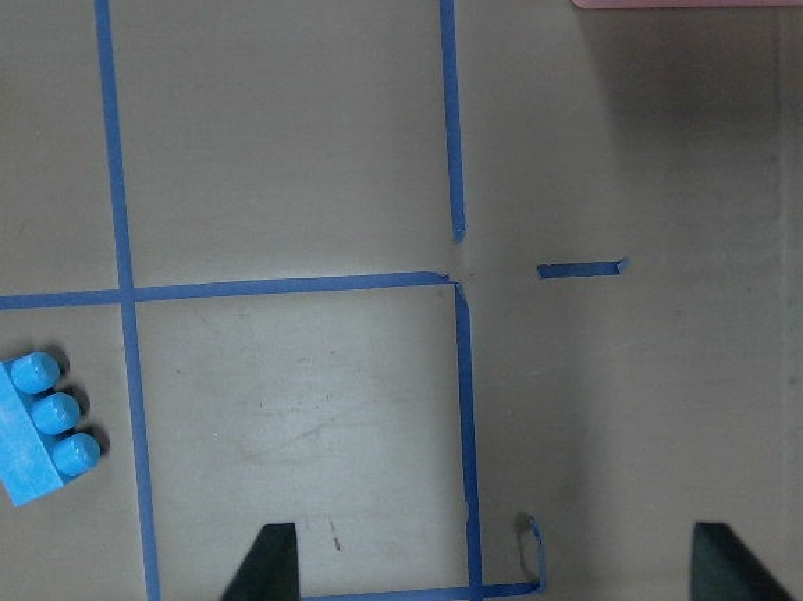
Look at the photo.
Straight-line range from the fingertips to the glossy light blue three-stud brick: 409mm.
